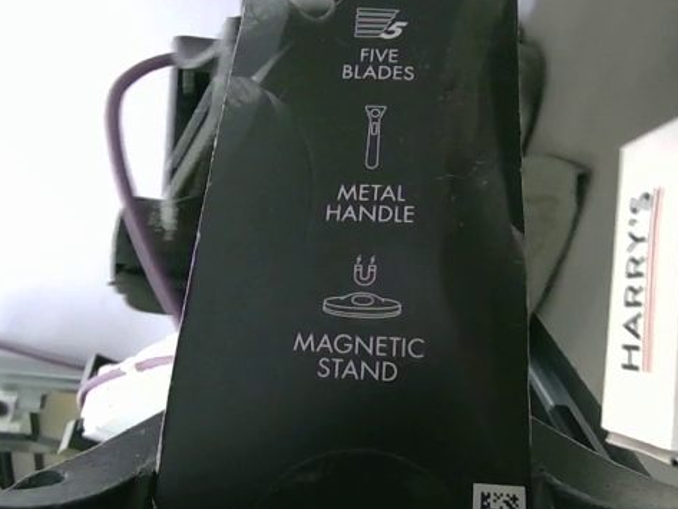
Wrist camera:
The spot at pixel (628, 232) lies at roughly 304 mm from the camera.
The depth of the spot at pixel (483, 255) is 100 mm.
The additional distance from the camera to the spot at pixel (53, 314), beyond the spot at pixel (445, 217), is 673 mm.
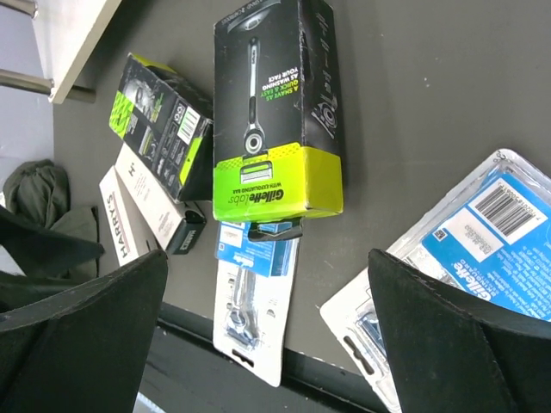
The spot at pixel (258, 305) lies at roughly 354 mm from the camera.
The depth of the spot at pixel (80, 203) is 640 mm.
